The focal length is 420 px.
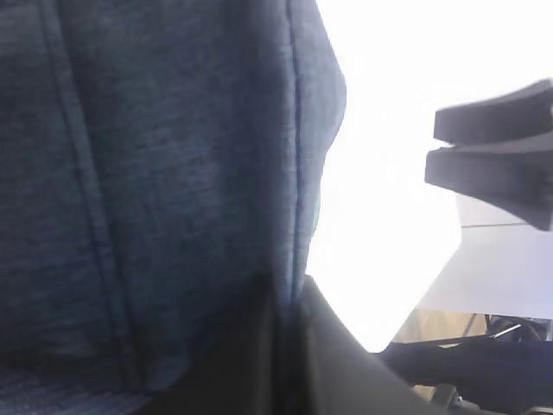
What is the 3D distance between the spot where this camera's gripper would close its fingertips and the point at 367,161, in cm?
46.1

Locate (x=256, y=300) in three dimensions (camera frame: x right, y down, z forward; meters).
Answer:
(-0.005, 0.025, 0.099)

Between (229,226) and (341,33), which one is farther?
(341,33)

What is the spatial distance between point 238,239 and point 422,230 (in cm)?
62.5

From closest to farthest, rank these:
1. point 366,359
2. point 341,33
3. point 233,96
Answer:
point 366,359
point 233,96
point 341,33

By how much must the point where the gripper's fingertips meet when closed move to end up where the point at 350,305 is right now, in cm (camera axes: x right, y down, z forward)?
(8.3, 9.5, 37.3)

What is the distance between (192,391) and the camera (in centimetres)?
6.6

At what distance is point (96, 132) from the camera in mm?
103

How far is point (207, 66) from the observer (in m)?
0.106

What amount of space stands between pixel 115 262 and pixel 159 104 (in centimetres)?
4.1

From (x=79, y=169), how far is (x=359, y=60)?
1.707 feet

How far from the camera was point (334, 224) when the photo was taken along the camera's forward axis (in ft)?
1.583

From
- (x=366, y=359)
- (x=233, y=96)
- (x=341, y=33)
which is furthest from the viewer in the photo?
(x=341, y=33)

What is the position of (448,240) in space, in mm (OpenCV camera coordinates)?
(314, 86, 778)

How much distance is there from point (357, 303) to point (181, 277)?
16.82 inches

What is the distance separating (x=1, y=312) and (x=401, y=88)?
65.3 centimetres

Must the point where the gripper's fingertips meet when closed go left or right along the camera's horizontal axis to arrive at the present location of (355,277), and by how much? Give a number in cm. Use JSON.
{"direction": "right", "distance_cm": 9.2}

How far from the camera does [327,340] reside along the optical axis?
3.28 inches

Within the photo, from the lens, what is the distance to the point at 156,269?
0.357ft

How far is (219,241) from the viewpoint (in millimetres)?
110

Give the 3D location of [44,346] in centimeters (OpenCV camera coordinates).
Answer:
(-5.8, 3.8, 10.7)

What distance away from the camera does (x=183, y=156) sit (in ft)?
0.347

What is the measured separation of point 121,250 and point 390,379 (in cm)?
7.0

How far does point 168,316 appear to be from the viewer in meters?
0.111

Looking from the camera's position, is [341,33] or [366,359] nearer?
[366,359]

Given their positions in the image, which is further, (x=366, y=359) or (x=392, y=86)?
(x=392, y=86)

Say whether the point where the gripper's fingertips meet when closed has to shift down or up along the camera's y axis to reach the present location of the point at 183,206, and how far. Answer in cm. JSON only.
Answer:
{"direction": "up", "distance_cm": 3.2}
